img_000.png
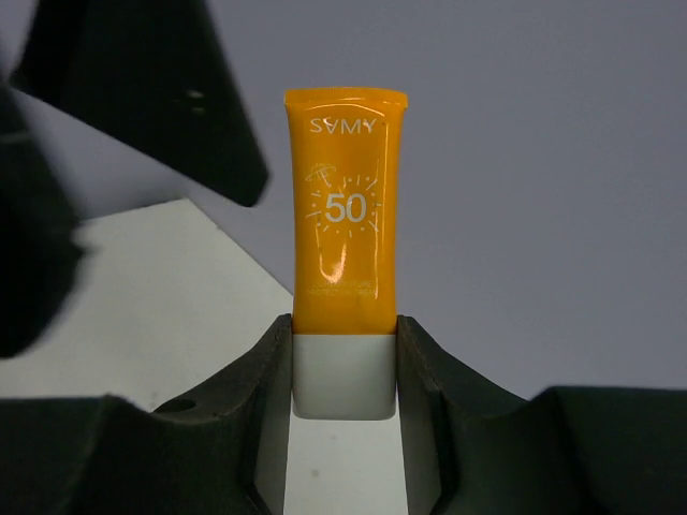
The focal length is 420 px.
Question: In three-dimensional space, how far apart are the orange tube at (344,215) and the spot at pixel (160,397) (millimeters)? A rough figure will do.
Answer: That's roughly 396 mm.

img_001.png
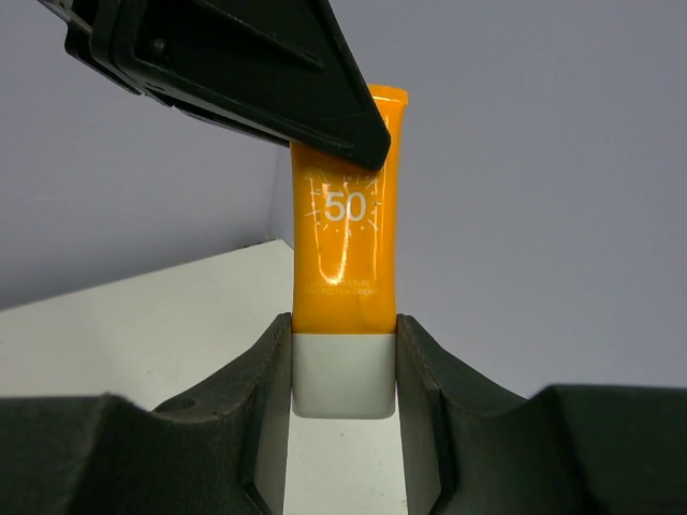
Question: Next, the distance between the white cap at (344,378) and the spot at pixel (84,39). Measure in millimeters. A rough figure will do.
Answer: Somewhere around 119 mm.

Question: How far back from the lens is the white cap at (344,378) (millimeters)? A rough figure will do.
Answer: The depth is 128 mm.

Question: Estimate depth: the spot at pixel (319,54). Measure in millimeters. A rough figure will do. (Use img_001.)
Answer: Roughly 123 mm.

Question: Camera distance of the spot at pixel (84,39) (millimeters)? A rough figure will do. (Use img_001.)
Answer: Roughly 111 mm.

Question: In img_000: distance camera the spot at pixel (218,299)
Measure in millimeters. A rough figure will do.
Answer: Its depth is about 566 mm.

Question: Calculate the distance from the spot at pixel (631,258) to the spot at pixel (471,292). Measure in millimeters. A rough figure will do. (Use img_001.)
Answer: The distance is about 176 mm.

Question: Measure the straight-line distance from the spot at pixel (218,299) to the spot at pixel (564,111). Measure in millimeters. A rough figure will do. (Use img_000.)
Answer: 451 mm

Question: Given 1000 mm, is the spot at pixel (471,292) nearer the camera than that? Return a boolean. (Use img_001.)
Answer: True

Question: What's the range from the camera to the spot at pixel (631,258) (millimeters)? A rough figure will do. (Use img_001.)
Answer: Estimated at 375 mm.

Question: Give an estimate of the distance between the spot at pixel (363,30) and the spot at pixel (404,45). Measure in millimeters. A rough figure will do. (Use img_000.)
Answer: It's about 53 mm.

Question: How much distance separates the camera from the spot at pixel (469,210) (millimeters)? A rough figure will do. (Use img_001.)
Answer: Its depth is about 486 mm.

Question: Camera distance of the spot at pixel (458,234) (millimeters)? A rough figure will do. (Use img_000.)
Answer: Somewhere near 435 mm.

